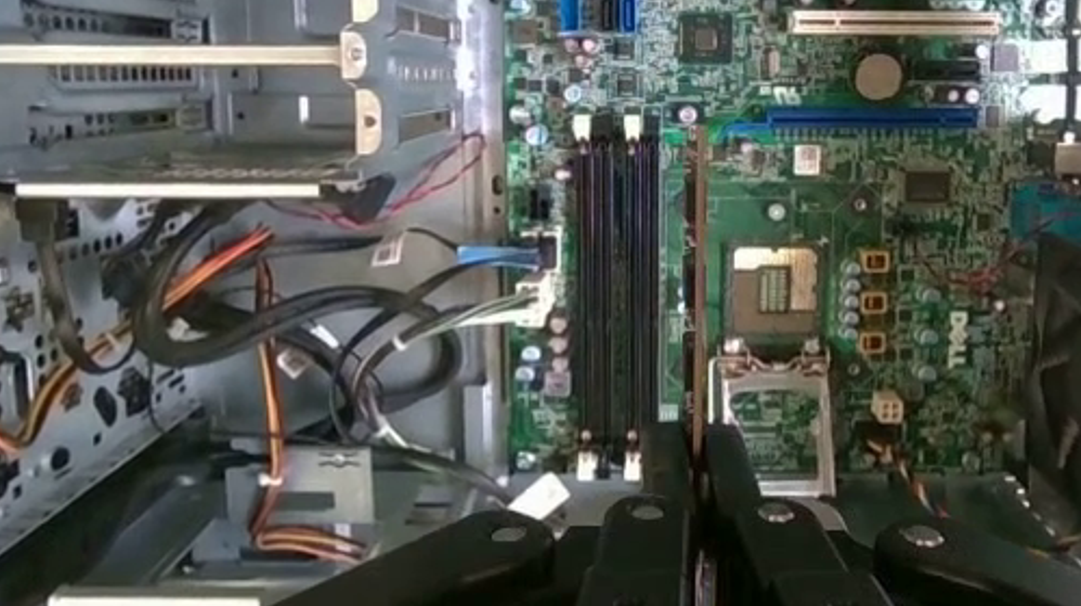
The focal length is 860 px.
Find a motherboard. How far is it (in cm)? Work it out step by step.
Position in the image: (767, 122)
Opposite edges: (510, 201), (1029, 212)
Size in pixels = sqrt((1029 - 510)**2 + (212 - 201)**2) = 519 px
Actual size ~ 22.8 cm
Distance = focal length * actual size / size in pixels = 860 * 22.8 / 519 = 37.8 cm
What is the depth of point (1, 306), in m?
0.280
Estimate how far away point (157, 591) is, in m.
0.246
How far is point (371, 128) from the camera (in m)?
0.228
